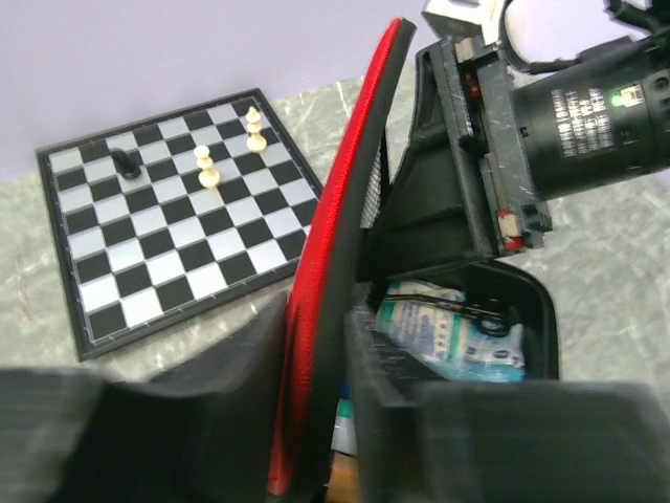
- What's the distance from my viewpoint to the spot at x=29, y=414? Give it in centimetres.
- 3 cm.
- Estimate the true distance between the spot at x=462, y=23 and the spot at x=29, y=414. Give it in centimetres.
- The distance is about 25 cm.
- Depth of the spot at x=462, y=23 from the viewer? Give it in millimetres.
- About 221 mm.
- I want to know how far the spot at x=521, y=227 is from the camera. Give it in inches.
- I'd say 7 in.
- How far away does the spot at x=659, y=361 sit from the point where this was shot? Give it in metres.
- It's roughly 0.44 m from the lens.
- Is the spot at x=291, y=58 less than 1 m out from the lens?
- Yes
